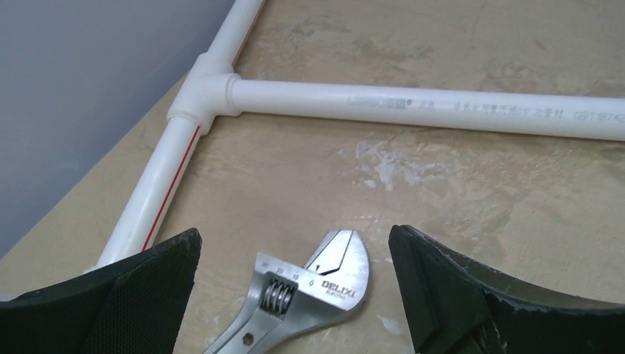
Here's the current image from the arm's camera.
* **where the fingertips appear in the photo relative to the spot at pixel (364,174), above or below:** below
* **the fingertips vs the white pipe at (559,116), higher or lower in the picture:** lower
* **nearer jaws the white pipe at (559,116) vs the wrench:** the wrench
